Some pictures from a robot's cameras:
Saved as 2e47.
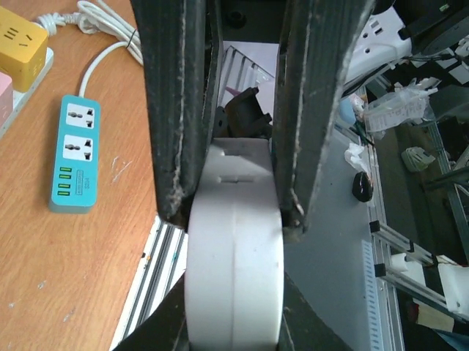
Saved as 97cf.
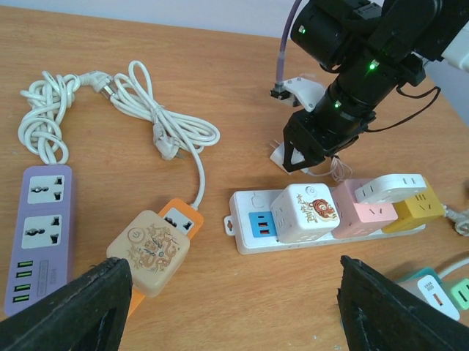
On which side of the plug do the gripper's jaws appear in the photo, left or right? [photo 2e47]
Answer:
right
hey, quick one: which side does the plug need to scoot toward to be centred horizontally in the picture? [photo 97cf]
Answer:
left
